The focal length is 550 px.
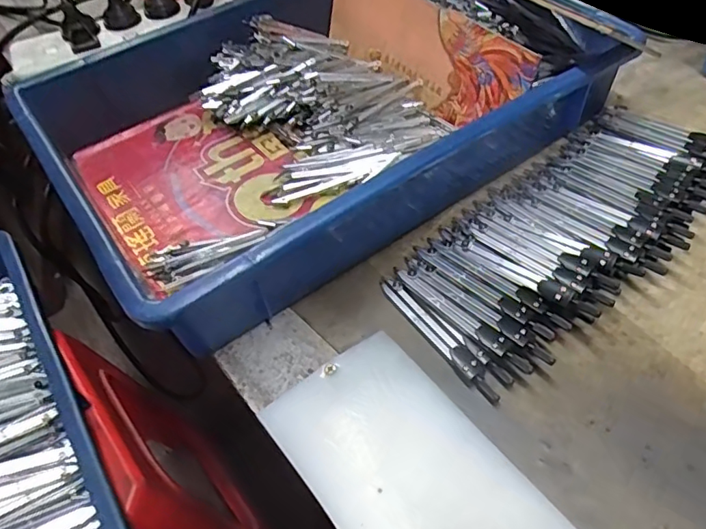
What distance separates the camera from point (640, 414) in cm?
30.5

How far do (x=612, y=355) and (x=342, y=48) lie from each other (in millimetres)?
378

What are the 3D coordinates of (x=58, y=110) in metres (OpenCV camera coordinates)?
(-0.225, -0.118, 0.445)

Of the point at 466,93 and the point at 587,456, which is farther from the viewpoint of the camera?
the point at 466,93

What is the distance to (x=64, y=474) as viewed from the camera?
0.451m

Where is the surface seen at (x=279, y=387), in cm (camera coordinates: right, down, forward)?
(-4.5, 7.6, 34.2)

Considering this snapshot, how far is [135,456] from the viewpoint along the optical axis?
0.518 meters

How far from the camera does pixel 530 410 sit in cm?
31.6

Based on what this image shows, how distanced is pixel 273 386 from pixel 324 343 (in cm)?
4.2

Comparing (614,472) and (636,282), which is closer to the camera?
(614,472)

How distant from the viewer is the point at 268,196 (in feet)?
1.428

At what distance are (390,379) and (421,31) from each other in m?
0.300

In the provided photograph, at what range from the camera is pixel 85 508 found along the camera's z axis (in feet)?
1.415

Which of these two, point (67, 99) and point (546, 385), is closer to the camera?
point (546, 385)

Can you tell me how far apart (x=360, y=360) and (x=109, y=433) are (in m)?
0.307

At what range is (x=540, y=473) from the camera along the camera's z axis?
0.957ft

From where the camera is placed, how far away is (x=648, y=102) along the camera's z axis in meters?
0.471

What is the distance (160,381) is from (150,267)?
0.457 meters

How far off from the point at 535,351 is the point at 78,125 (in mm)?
393

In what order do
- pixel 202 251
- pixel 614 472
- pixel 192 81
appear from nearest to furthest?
pixel 614 472 < pixel 202 251 < pixel 192 81

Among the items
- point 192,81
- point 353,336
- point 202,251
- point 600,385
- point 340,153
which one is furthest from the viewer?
point 192,81

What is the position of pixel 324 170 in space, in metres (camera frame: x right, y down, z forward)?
(-0.021, -0.074, 0.435)

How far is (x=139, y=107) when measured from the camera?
501mm
